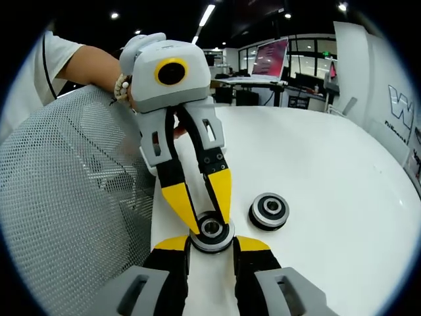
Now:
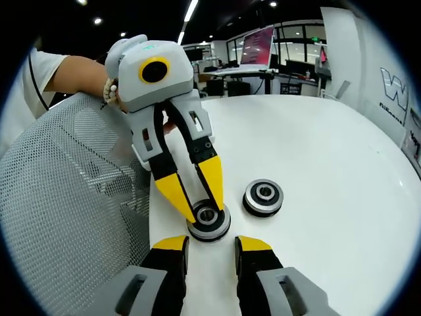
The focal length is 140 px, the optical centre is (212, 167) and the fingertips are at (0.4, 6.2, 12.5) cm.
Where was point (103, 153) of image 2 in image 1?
[108, 150]
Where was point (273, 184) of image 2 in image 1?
[281, 198]
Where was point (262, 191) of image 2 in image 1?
[269, 205]
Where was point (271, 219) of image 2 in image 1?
[275, 232]
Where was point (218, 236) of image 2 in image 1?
[221, 249]
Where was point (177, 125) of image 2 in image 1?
[189, 131]
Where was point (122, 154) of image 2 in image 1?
[126, 153]
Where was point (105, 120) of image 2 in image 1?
[114, 117]
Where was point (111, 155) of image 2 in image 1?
[115, 153]
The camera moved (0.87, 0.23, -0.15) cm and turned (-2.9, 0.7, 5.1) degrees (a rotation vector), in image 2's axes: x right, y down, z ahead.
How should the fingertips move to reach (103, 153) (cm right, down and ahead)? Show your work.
In image 1: (108, 150)
Lens distortion: too large to triangulate
Estimated depth ~ 16.0 cm
Right of the camera ~ -16.1 cm
Down from the camera ~ -2.1 cm
From the fingertips = (right, down, depth) - fingertips = (-16.1, -2.1, 16.0) - (0.4, 6.2, 12.5) = (-16.5, -8.3, 3.5) cm
Between the fingers? no
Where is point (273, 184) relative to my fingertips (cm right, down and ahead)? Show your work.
In image 1: (281, 198)
Lens distortion: small
With the camera's turn undone = (281, 198) rotated by (2.9, -0.7, -5.1) degrees = (280, 184)
Shift in x = 280 - 273 = 7 px, too small to triangulate
Estimated depth ~ 14.4 cm
Right of the camera ~ 6.9 cm
Down from the camera ~ 1.8 cm
From the fingertips = (right, down, depth) - fingertips = (6.9, 1.8, 14.4) - (0.4, 6.2, 12.5) = (6.5, -4.4, 1.9) cm
Between the fingers? no
